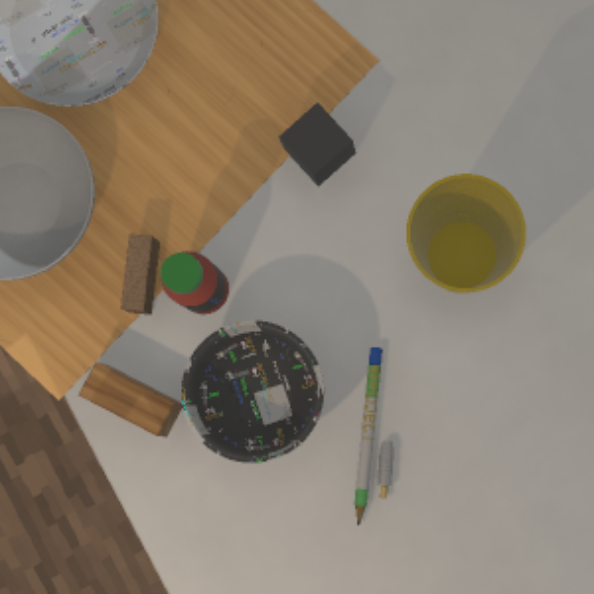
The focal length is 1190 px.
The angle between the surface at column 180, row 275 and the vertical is 90 deg.
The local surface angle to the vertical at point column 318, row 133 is 90 deg.
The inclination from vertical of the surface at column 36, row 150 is 61 deg.
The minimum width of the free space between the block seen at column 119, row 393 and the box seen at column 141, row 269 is 1.8 in.
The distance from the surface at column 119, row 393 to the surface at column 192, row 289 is 4.5 in.
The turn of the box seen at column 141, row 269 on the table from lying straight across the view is 84 deg.
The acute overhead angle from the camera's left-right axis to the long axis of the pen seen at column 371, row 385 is 84 deg.
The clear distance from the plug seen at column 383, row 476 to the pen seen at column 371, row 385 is 0.2 in.
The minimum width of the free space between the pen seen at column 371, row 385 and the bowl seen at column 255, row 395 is 1.6 in.
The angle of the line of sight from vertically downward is 10 deg.
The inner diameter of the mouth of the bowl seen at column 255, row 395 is 4.1 in.
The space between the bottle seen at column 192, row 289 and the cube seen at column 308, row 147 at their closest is 4.2 in.
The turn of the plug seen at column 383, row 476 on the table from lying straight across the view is 86 deg.
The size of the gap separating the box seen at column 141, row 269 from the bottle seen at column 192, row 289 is 0.8 in.
